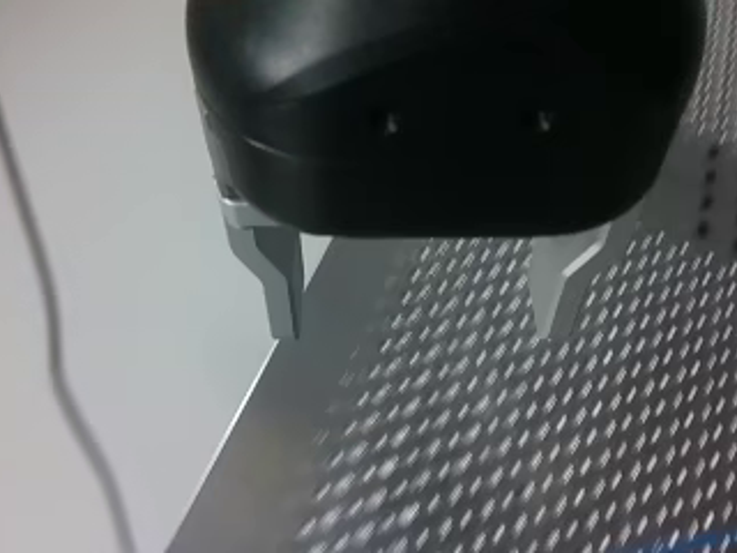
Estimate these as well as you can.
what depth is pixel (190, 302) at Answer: 44cm.
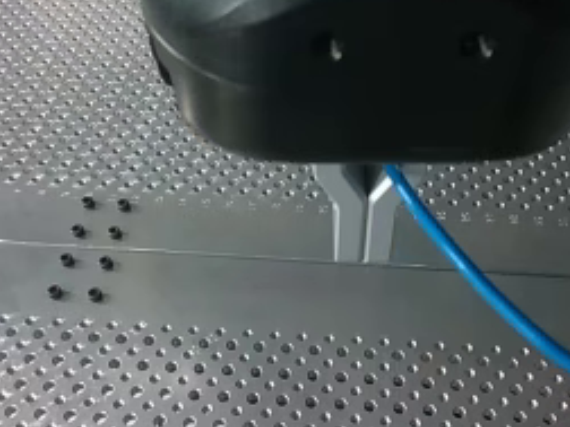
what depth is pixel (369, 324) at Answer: 51cm.
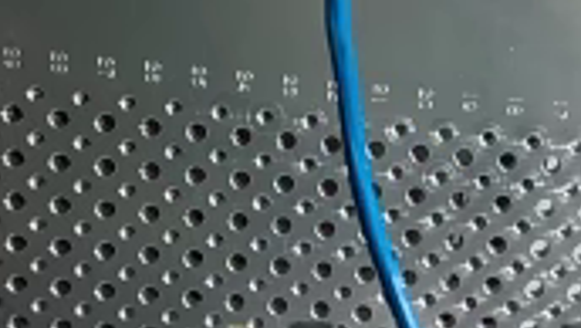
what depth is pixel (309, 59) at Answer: 45cm.
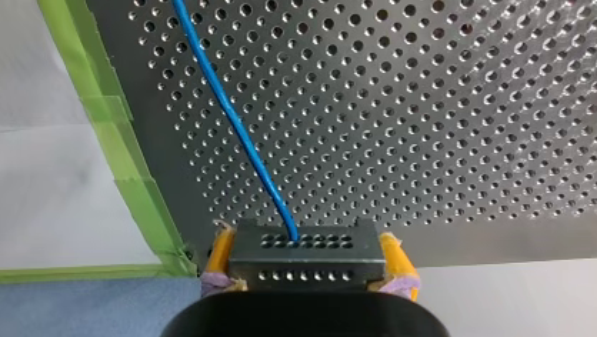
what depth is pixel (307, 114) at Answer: 38cm.
